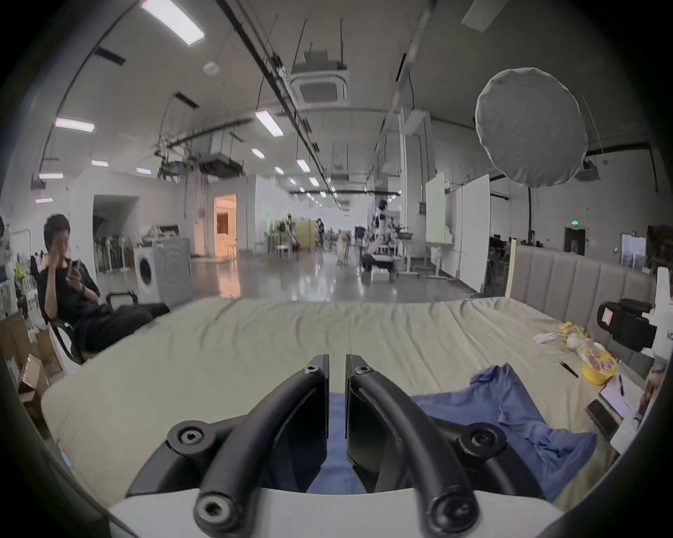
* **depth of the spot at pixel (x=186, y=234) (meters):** 5.88
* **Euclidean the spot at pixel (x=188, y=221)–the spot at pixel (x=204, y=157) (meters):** 2.36
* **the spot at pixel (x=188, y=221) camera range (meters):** 5.84
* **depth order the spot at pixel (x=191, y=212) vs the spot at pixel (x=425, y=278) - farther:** spot at pixel (x=191, y=212)
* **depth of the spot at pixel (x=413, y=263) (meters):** 5.09
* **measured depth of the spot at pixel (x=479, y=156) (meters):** 5.80
